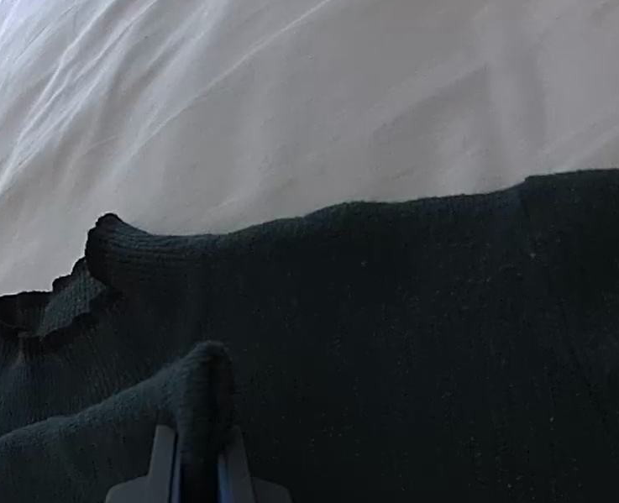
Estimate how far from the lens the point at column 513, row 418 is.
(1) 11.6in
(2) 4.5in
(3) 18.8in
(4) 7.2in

2

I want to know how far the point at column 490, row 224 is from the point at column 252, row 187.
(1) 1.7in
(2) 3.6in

2

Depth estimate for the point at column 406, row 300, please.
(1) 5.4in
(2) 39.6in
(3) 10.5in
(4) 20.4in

1

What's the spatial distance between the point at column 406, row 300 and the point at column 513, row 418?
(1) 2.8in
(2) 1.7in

2

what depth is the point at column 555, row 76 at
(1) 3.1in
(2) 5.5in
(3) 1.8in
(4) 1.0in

2

